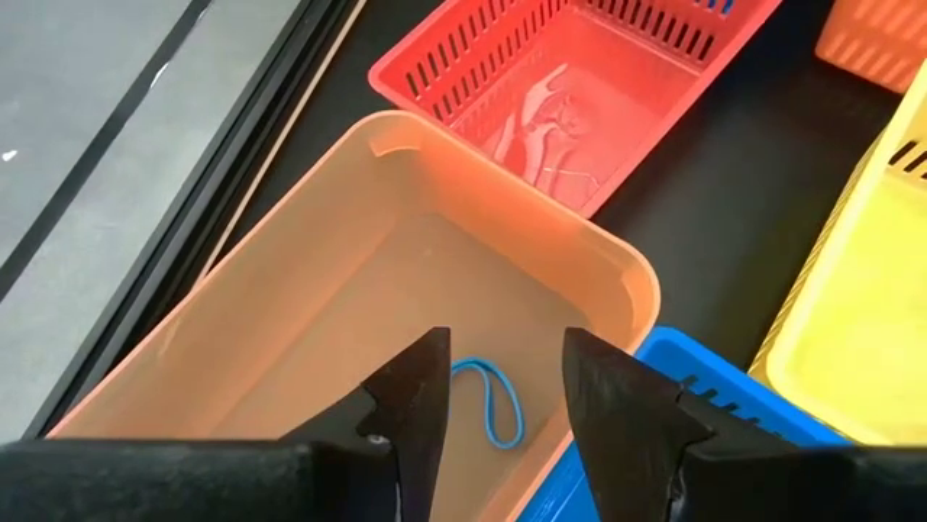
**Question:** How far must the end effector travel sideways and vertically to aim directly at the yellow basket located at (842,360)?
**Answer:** right by 14.0 centimetres; down by 4.4 centimetres

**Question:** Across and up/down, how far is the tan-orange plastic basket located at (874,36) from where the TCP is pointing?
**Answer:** right by 17.4 centimetres; up by 8.1 centimetres

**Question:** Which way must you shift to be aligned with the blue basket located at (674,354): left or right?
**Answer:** right

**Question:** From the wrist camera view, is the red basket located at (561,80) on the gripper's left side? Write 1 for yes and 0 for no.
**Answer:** 0

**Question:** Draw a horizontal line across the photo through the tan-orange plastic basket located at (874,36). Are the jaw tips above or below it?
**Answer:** below

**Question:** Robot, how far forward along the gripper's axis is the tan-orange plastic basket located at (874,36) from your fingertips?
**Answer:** 13.8 centimetres

